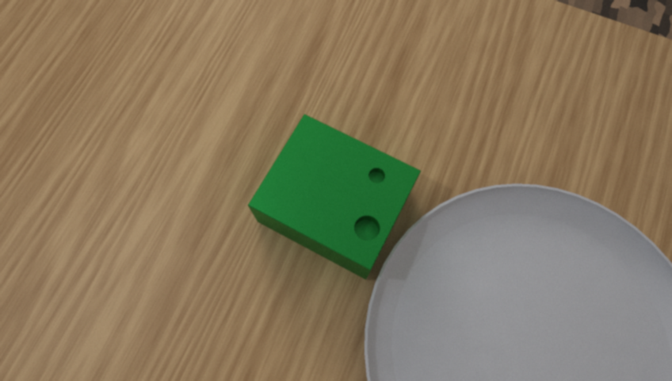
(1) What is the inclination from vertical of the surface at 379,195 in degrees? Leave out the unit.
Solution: 90
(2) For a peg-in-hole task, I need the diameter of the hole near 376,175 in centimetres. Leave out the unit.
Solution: 1
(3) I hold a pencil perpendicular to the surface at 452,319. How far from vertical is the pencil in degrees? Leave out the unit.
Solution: 0
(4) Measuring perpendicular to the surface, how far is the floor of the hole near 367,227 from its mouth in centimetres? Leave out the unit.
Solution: 1
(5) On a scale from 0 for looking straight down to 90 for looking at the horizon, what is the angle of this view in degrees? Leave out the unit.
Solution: 19
